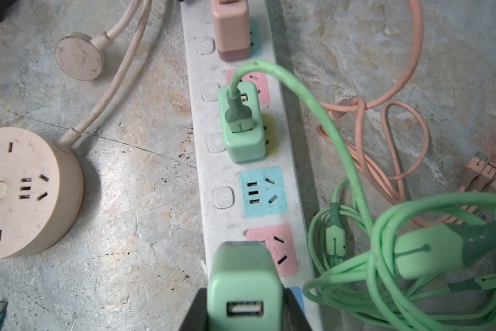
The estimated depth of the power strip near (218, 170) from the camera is 18.7cm.
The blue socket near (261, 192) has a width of 3.3cm.
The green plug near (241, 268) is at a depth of 8.0cm.
